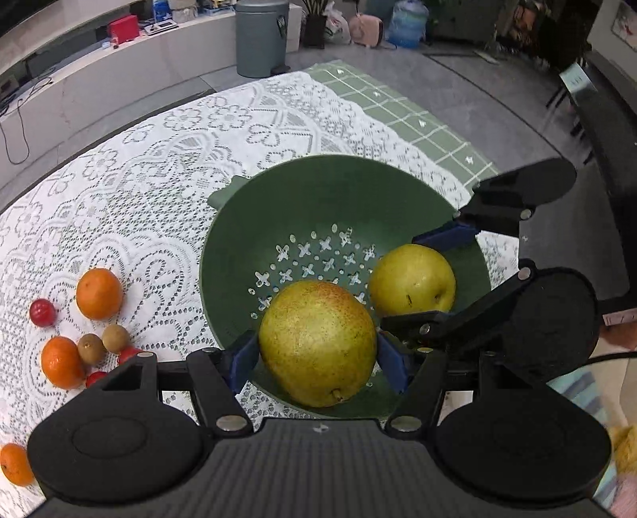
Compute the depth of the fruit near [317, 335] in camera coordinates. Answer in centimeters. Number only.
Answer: 12.8
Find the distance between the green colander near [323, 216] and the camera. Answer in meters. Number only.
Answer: 0.272
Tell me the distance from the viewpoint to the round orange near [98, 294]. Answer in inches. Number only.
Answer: 7.8
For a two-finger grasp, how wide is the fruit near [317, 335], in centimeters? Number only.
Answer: 6.0
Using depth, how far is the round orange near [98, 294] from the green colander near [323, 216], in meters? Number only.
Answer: 0.215
